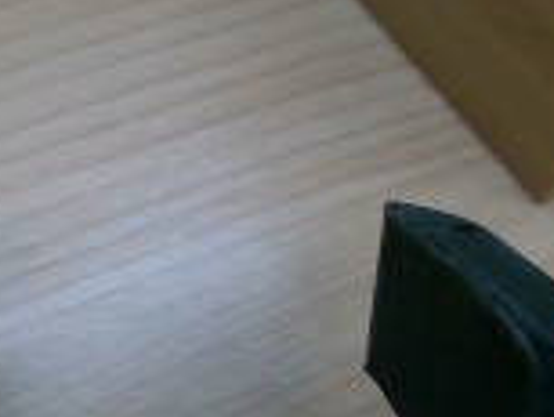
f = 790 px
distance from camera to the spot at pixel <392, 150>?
Around 15.3 cm.
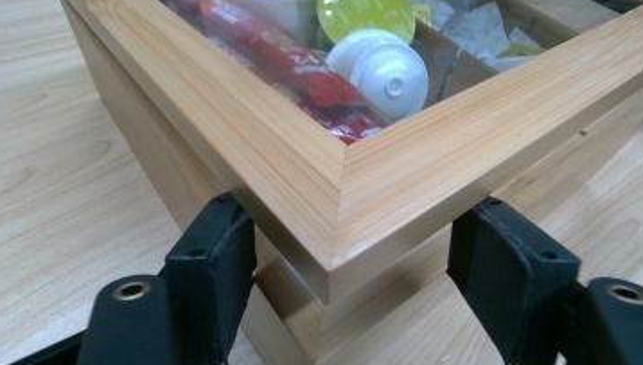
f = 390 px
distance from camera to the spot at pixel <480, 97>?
Around 9.6 cm.
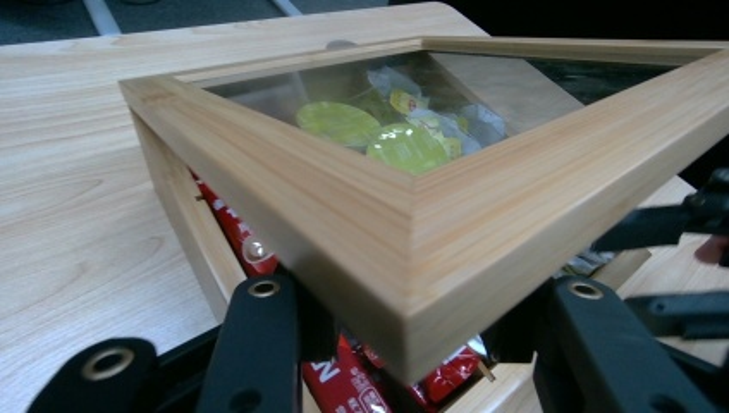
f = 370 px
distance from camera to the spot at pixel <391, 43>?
Around 29.8 cm.
